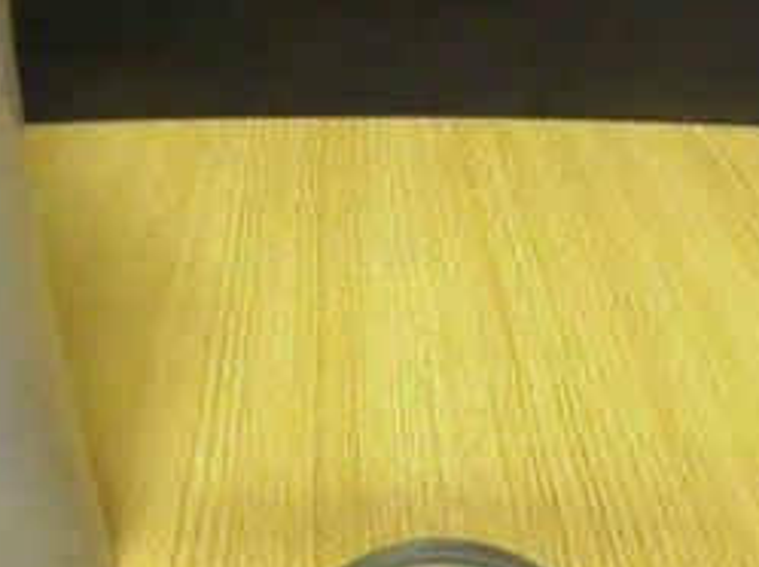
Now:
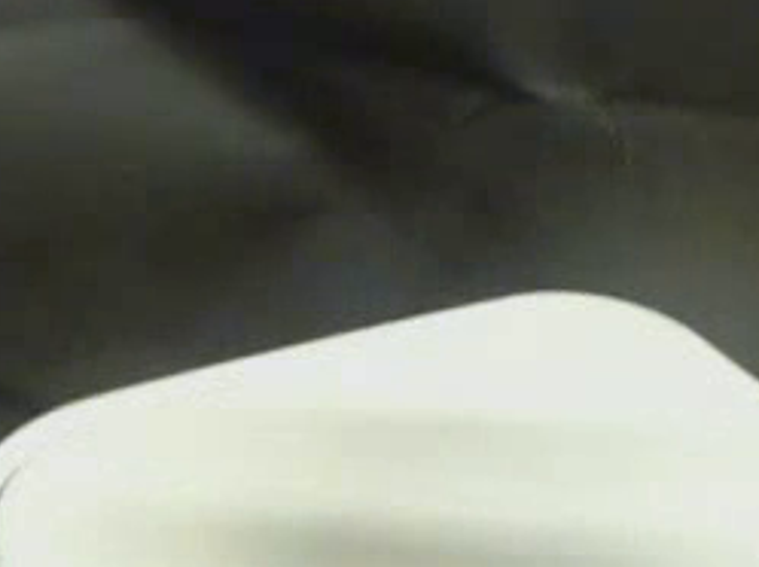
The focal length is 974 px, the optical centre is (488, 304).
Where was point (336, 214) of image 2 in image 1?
out of view
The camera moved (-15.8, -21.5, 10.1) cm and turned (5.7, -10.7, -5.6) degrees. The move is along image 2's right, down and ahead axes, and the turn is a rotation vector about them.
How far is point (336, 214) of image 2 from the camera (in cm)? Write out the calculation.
In image 1: out of view, so can't triangulate
Depth ≈ 30.9 cm
